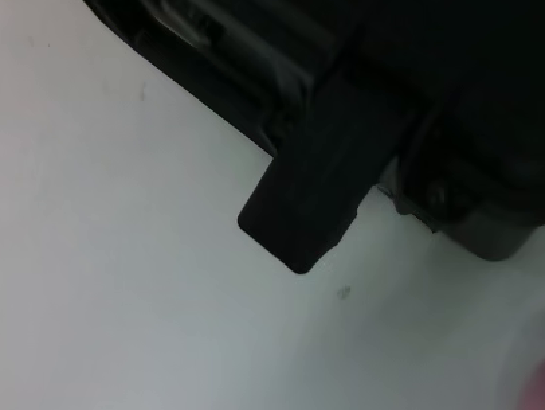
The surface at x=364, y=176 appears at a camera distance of 20 cm.
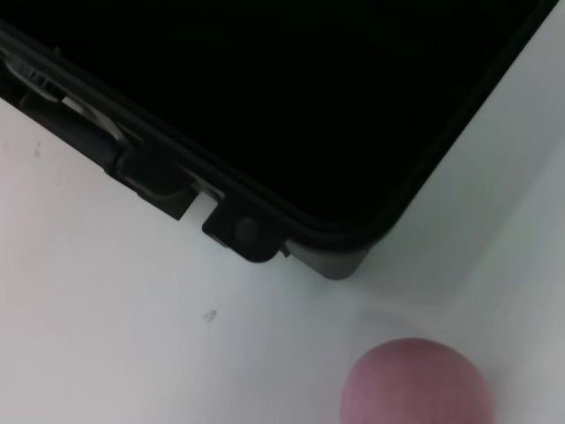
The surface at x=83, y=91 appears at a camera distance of 16 cm.
